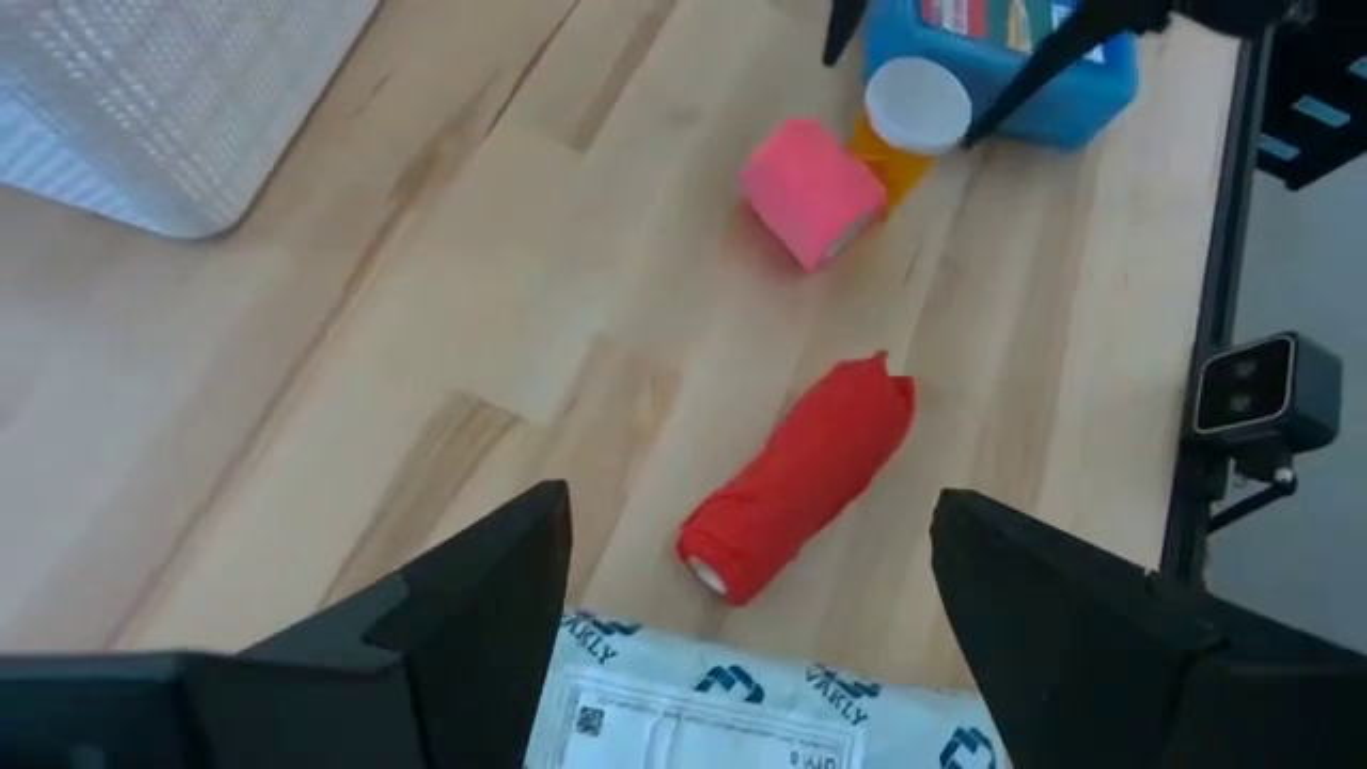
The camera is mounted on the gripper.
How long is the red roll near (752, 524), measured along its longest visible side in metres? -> 0.130m
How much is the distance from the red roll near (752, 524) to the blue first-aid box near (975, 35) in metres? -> 0.278m
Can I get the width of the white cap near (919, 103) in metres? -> 0.048m
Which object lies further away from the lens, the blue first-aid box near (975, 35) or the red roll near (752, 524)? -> the blue first-aid box
